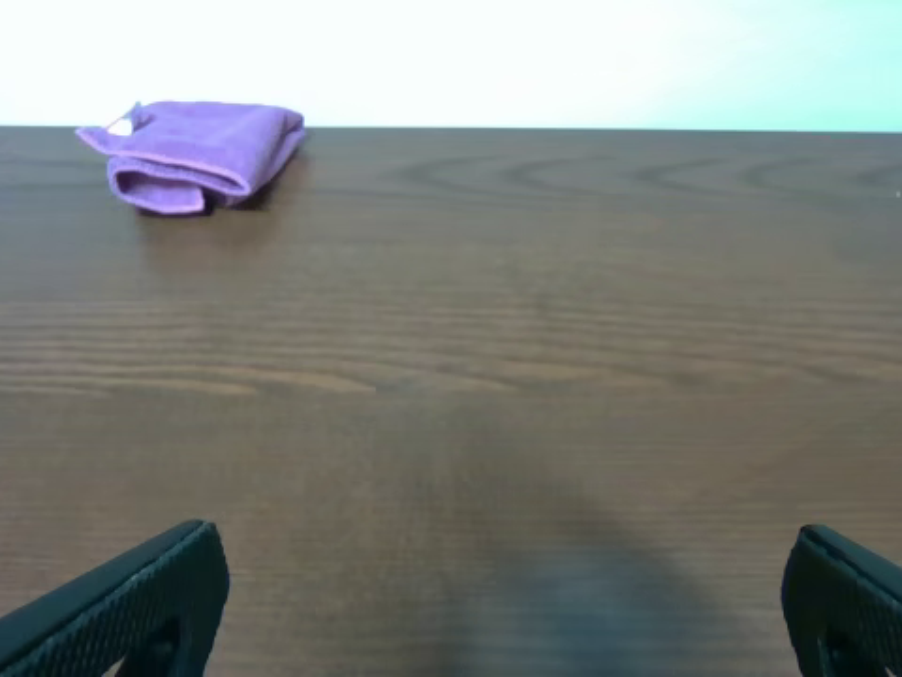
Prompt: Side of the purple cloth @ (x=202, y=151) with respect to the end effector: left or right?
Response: left

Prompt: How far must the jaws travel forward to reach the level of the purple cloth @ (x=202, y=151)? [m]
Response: 0.380 meters

